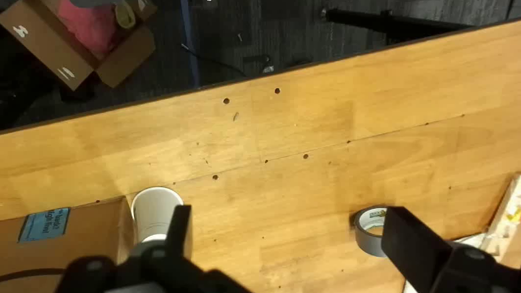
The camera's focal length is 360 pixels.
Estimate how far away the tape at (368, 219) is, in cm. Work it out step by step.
Real size ≈ 8.7 cm
Opposite edges: (369, 253), (370, 207)
Apparent size = √((370 − 369)² + (253 − 207)²) = 46 px
Depth = focal length × real size ÷ apparent size = 360 × 8.7 ÷ 46 = 68.1 cm
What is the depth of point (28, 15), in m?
1.15
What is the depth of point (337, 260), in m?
0.75
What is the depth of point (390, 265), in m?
0.78
